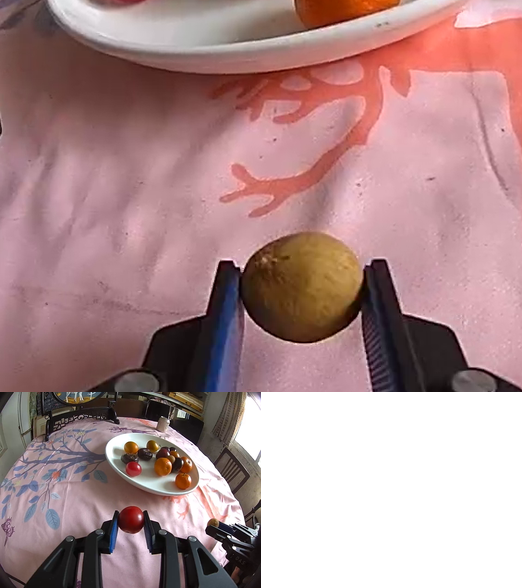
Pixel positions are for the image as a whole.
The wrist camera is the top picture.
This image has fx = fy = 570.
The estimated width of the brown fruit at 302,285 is 24 millimetres.
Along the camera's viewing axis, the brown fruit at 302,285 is 107 millimetres out.
